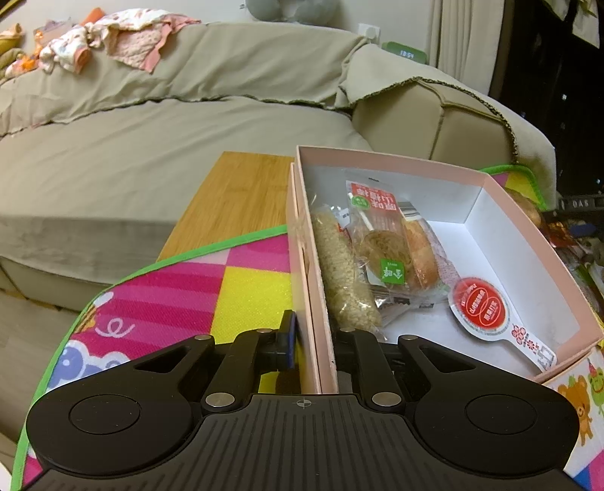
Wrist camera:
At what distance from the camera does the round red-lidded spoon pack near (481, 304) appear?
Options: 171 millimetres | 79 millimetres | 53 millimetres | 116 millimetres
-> 171 millimetres
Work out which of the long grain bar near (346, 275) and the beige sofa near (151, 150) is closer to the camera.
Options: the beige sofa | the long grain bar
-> the long grain bar
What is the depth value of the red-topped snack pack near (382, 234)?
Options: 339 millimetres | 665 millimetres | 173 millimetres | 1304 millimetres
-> 173 millimetres
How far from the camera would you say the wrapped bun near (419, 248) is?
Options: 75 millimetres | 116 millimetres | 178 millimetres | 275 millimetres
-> 178 millimetres
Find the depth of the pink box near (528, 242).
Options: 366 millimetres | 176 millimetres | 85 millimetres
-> 176 millimetres
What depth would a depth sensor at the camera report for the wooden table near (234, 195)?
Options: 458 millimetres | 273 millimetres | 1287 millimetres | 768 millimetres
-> 273 millimetres
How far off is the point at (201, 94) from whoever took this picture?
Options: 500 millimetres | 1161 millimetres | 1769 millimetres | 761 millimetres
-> 761 millimetres
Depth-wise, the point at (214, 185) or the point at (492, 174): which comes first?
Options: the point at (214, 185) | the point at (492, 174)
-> the point at (214, 185)
